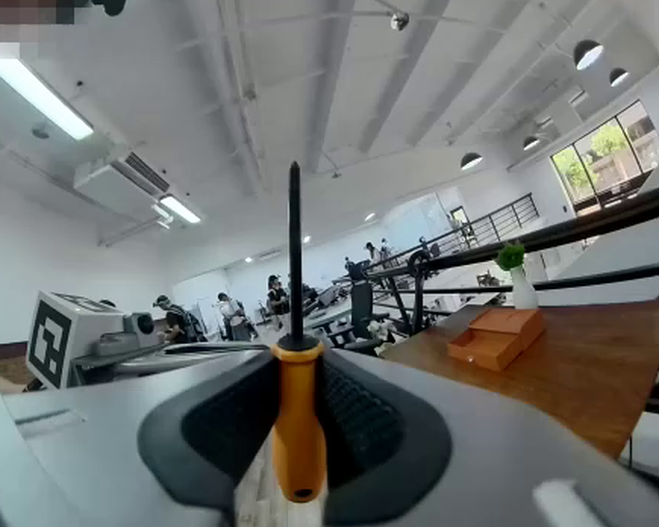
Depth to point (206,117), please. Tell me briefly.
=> The distance between the lens and point (206,117) is 7.7 feet.
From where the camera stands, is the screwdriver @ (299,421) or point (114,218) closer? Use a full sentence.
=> The nearer to the camera, of the screwdriver @ (299,421) and point (114,218), is the screwdriver @ (299,421).
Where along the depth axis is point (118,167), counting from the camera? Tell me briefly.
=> The depth of point (118,167) is 5.4 feet.
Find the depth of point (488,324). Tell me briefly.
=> Point (488,324) lies at roughly 2.6 feet from the camera.
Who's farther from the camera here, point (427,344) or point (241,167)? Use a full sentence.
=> Between point (427,344) and point (241,167), the greater distance from the camera belongs to point (241,167).
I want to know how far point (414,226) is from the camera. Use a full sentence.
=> The distance between the camera and point (414,226) comes out to 19.3 feet.
